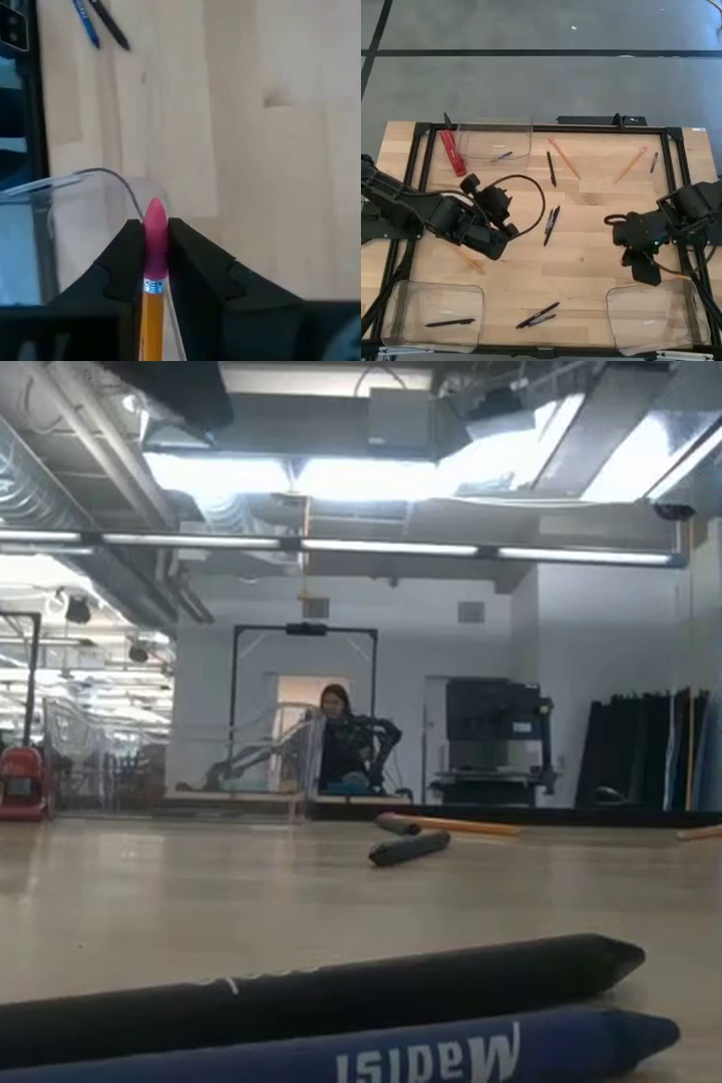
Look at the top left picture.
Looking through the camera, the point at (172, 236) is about nine centimetres away.
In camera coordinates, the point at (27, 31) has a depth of thirty-four centimetres.
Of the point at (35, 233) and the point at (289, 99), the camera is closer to the point at (289, 99).
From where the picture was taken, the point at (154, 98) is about thirty-three centimetres away.
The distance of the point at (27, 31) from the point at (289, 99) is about twenty-eight centimetres.
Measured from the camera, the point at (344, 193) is twenty-nine centimetres away.
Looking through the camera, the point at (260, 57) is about thirty centimetres away.
